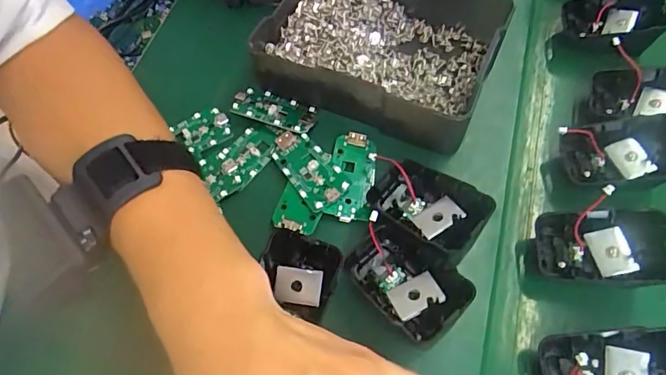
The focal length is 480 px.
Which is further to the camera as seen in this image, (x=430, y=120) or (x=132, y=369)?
(x=430, y=120)

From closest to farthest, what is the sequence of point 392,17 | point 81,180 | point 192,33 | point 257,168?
point 81,180 → point 257,168 → point 392,17 → point 192,33

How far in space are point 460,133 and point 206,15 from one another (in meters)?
0.265

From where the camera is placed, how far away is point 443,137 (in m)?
0.312

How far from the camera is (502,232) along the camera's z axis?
30.7cm

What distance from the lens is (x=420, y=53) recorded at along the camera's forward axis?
362 mm

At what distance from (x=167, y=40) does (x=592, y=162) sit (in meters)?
0.399

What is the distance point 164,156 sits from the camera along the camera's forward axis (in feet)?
0.811

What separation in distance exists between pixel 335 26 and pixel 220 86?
17.9 cm

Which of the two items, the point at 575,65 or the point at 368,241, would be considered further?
the point at 575,65

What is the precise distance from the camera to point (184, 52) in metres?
0.475

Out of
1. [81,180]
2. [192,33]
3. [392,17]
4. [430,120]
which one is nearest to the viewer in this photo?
[81,180]

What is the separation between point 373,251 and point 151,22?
1.836ft

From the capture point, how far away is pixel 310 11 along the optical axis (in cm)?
35.5

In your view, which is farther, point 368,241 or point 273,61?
point 273,61

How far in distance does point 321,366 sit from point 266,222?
0.128m

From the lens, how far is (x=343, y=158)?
327mm

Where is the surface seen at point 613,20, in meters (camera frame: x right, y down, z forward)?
(0.225, -0.135, 0.382)

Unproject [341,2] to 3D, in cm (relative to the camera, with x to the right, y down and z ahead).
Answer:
(0.6, -13.8, 35.1)

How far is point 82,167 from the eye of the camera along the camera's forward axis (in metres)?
0.236

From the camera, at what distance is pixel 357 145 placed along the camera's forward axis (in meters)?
0.333

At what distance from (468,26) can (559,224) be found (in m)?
0.163

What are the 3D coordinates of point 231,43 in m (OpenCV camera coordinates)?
(-0.096, -0.136, 0.442)
